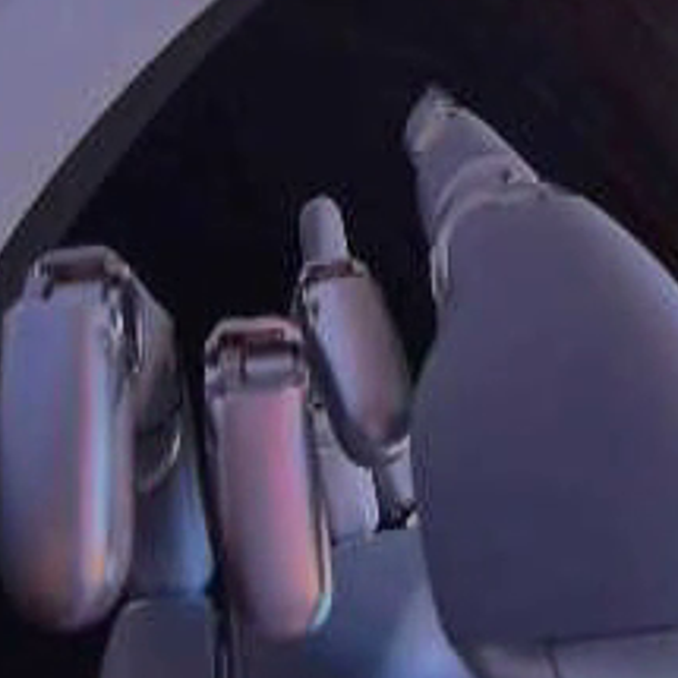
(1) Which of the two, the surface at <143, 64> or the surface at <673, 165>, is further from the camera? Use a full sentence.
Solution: Ranking the surface at <143, 64> and the surface at <673, 165> by depth, the farther comes out as the surface at <673, 165>.
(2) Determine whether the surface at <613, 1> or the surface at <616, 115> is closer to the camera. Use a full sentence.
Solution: The nearer to the camera, of the surface at <613, 1> and the surface at <616, 115>, is the surface at <616, 115>.
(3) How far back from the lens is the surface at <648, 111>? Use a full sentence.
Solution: The picture puts the surface at <648, 111> at a depth of 971 millimeters.
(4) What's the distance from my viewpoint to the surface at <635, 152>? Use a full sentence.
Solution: The surface at <635, 152> appears at a camera distance of 910 millimeters.
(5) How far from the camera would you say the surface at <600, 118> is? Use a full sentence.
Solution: The surface at <600, 118> lies at roughly 897 millimeters from the camera.
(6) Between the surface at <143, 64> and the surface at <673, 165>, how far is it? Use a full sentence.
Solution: The surface at <673, 165> and the surface at <143, 64> are 1348 millimeters apart.
